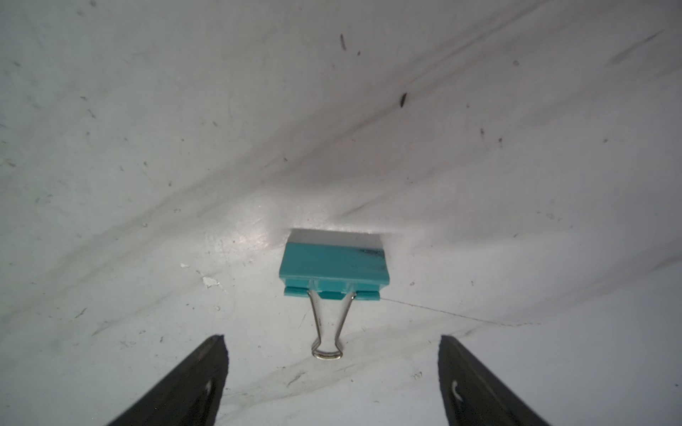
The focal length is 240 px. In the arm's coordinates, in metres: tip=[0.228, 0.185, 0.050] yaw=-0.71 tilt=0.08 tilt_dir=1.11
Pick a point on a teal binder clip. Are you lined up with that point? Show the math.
Teal binder clip: pixel (335, 272)
Where the gripper would land: (335, 291)
Gap right in the picture ≈ 0.000 m
Gap up in the picture ≈ 0.017 m
Picture right, in the arm's axes = (cos(yaw), sin(yaw)) = (cos(-0.71), sin(-0.71)) = (0.758, -0.652)
Picture up, in the arm's axes = (-sin(yaw), cos(yaw)) = (0.652, 0.758)
Move = gap right × picture right + gap up × picture up = 0.000 × (0.758, -0.652) + 0.017 × (0.652, 0.758) = (0.011, 0.013) m
Target = tip + move = (0.228, 0.185) + (0.011, 0.013) = (0.239, 0.198) m
Distance to move = √(0.011² + 0.013²) = 0.017 m
Lined up (within 0.02 m)? 0.017 < 0.02, so yes
